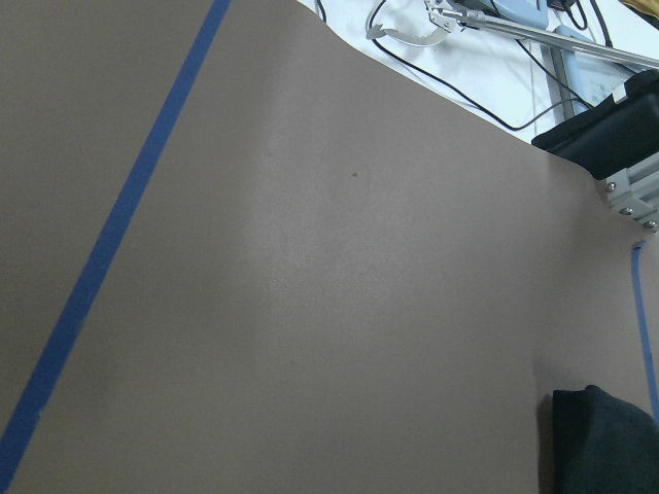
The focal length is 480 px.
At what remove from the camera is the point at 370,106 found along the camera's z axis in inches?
13.94

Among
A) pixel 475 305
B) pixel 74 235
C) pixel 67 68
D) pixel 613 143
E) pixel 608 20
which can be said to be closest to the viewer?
pixel 74 235

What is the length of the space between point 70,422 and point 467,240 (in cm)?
26.5

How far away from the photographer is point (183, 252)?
248 millimetres

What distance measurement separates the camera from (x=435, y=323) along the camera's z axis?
11.87 inches

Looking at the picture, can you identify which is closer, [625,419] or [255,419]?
[255,419]

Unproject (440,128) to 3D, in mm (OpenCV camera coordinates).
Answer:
(87, -97, 380)

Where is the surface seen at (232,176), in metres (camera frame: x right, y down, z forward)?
(-0.057, -0.043, 0.279)

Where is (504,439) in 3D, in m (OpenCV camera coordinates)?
(0.104, 0.114, 0.287)

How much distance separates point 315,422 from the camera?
0.244 metres

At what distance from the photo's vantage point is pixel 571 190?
0.424 m

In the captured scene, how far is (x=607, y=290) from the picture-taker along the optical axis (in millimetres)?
391

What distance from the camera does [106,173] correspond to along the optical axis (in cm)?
24.7

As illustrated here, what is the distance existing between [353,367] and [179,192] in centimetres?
13.5

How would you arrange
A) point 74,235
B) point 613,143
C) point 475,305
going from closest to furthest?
point 74,235, point 475,305, point 613,143

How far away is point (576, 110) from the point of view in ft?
2.150

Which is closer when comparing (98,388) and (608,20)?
(98,388)

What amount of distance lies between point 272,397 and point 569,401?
204mm

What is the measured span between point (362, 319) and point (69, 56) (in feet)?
0.724

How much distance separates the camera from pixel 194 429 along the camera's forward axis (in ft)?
0.715

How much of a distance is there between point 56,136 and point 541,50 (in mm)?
698

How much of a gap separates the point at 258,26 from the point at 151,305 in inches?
8.41

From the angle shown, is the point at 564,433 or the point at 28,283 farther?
the point at 564,433
